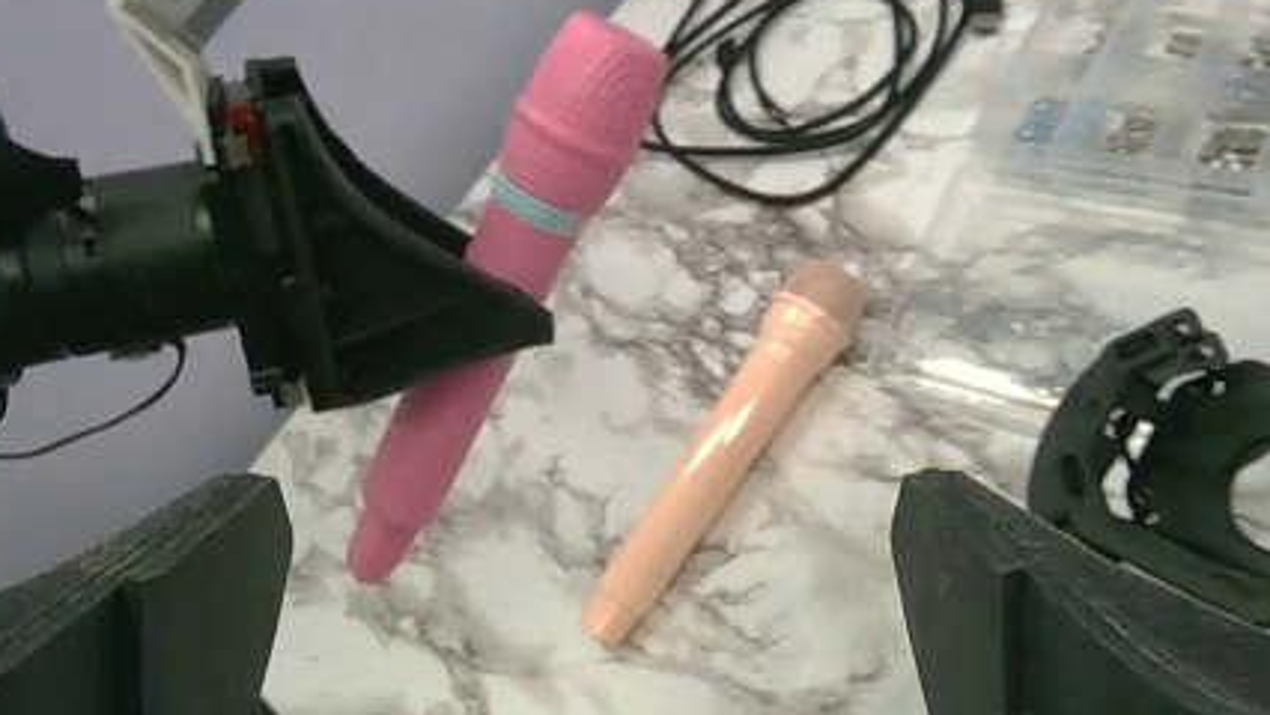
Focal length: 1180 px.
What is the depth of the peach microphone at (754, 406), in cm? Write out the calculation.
True size ≈ 23.2 cm
Endpoints: (599, 640), (845, 270)
Size in the image = sqrt((845 - 599)^2 + (640 - 270)^2) = 444 px
Distance from the camera = focal length * true size / size in the image = 1180 * 23.2 / 444 = 61.7 cm
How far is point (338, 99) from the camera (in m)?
0.863
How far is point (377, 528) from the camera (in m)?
0.447
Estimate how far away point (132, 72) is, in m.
0.760
